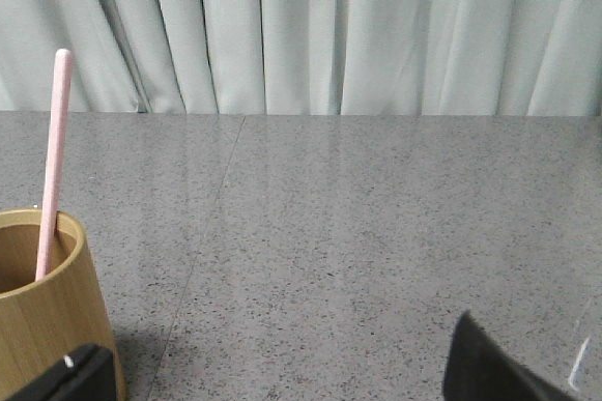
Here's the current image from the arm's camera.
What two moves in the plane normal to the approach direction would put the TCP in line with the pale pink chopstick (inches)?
It needs 4.1 inches left and 2.5 inches up.
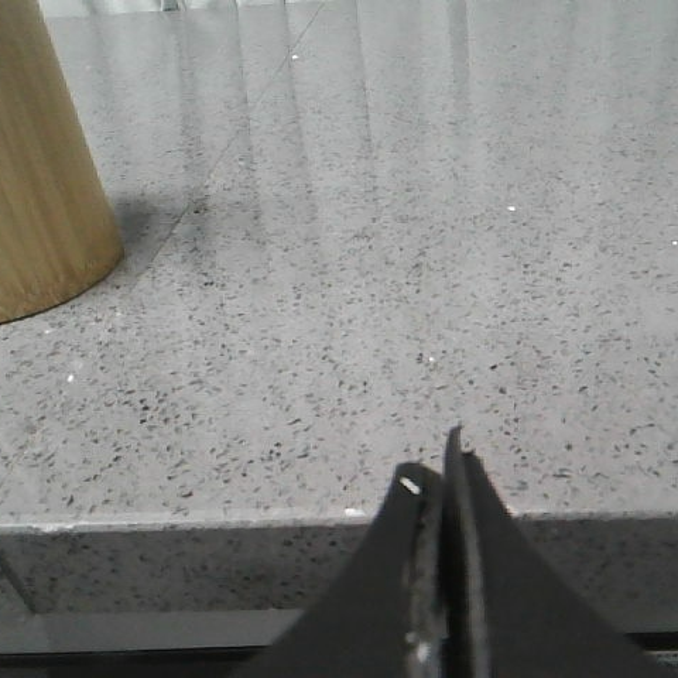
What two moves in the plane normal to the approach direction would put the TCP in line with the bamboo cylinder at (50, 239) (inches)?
It needs 5.4 inches left and 0.5 inches up.
